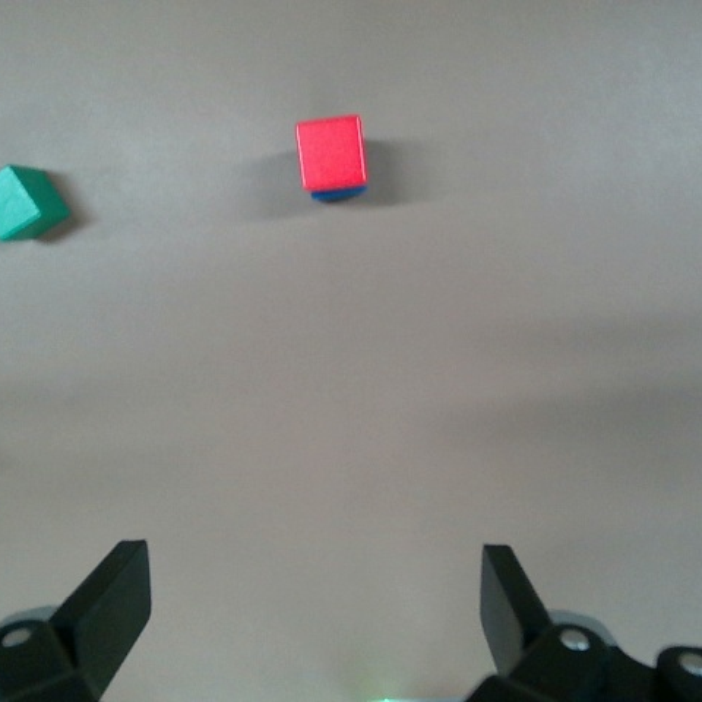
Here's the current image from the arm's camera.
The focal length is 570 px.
(1) So the gripper opens to 0.11 metres. Is the red block at pixel (331, 146) narrow enough for it? (Y/N)
Solution: Y.
(2) Which direction, right or left, would a robot push the green cube at pixel (19, 204) to get it to the red block at pixel (331, 146)?
Solution: right
